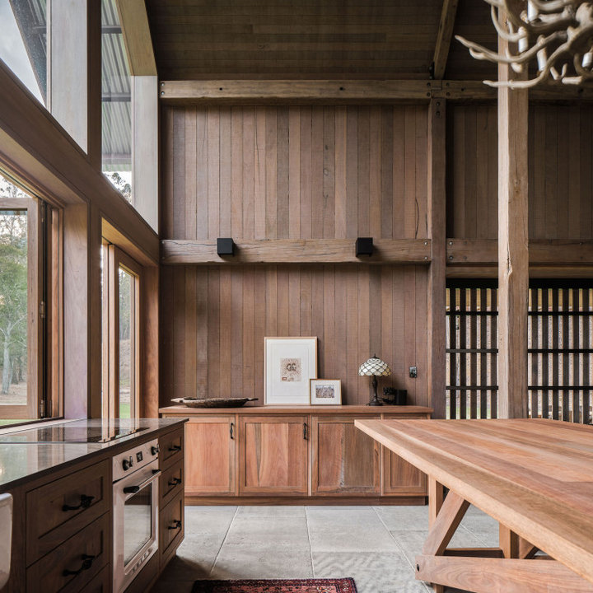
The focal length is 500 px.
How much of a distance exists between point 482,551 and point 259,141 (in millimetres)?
3596

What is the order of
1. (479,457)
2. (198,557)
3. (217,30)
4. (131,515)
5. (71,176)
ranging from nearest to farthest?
(479,457) → (131,515) → (71,176) → (198,557) → (217,30)

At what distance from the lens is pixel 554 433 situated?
1932mm

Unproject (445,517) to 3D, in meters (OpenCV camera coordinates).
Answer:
(0.74, 1.11, 2.48)

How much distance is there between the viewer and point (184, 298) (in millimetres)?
4438

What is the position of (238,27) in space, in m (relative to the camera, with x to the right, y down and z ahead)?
(-0.50, -2.32, 4.27)

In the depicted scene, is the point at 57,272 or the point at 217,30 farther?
the point at 217,30

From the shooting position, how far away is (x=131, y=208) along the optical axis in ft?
11.6

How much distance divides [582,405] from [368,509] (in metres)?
2.62

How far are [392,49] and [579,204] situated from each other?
7.16ft

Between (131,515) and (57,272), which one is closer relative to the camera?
(131,515)

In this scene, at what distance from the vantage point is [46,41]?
262 cm

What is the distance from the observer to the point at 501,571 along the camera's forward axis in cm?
196

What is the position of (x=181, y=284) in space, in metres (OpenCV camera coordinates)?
(-1.03, -0.11, 4.45)

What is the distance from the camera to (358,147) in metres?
4.51

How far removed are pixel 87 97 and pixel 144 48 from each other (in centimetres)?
170

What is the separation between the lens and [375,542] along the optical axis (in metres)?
3.21

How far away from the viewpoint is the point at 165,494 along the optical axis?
258cm

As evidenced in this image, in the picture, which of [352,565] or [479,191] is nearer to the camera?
[352,565]

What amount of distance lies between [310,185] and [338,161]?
1.12 ft

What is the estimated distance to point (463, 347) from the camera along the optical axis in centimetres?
484

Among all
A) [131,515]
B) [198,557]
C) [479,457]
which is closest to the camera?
[479,457]

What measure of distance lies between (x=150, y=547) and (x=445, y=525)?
4.69ft
